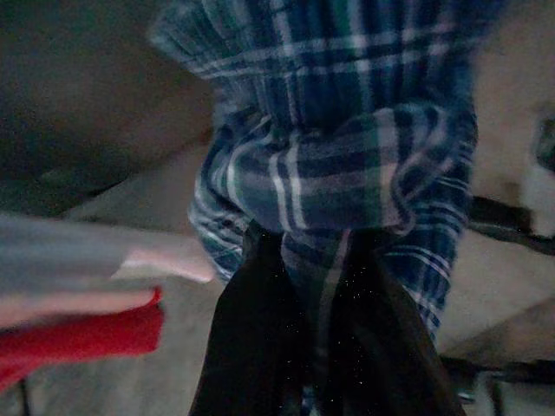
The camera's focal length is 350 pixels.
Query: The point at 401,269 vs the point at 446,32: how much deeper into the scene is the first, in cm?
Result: Something like 4.1 cm.
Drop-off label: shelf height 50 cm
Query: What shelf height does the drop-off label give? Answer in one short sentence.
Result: The label gives a shelf height of 50 cm.
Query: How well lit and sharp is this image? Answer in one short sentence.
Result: The image is dim and rather blurry.
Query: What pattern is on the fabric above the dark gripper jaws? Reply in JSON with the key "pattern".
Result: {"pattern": "plaid"}
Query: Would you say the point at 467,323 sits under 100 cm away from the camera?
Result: Yes.
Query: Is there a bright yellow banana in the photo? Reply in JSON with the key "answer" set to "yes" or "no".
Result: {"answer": "no"}
